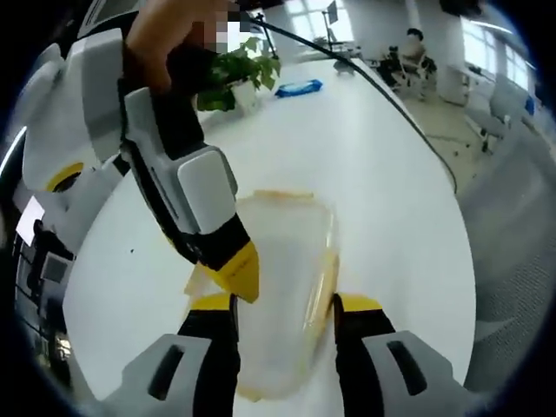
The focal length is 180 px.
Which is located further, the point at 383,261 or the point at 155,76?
the point at 383,261

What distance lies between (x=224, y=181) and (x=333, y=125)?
38.0 centimetres

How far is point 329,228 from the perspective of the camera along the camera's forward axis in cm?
22.3

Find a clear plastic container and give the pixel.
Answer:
(281, 252)

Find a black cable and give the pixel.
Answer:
(413, 124)

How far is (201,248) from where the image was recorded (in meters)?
0.078

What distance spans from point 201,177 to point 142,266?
1.085ft

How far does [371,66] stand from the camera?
6.876ft

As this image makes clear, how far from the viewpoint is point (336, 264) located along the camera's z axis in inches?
7.46

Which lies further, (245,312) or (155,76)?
(245,312)

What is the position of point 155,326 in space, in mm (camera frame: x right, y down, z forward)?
(-189, 174, 180)

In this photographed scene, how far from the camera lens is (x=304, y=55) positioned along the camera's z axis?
8.494 ft

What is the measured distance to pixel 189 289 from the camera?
20.5 cm

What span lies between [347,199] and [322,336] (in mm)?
175

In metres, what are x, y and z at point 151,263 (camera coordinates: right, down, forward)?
(-0.237, 0.099, 0.258)

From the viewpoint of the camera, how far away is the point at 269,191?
290 millimetres

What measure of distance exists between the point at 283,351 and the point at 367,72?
3.629 ft

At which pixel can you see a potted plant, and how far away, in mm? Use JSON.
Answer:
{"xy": [234, 79], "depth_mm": 472}

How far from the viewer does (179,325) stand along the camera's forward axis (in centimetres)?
17.9

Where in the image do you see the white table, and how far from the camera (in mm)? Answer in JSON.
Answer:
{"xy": [390, 173], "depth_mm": 251}

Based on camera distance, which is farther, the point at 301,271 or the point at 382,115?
the point at 382,115
